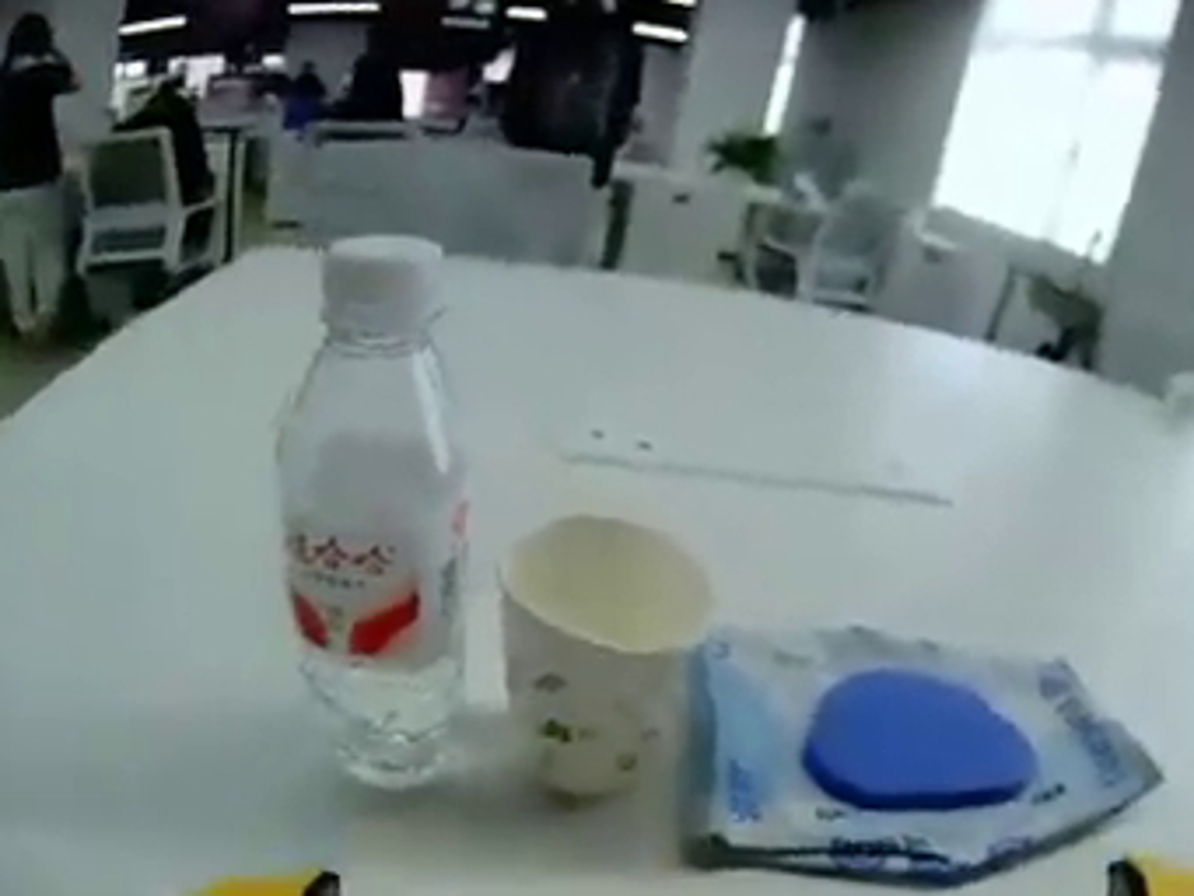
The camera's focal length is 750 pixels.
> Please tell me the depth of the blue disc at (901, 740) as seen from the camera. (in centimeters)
29.8 cm
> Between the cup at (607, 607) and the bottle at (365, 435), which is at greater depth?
the cup
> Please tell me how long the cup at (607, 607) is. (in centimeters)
9.6 cm
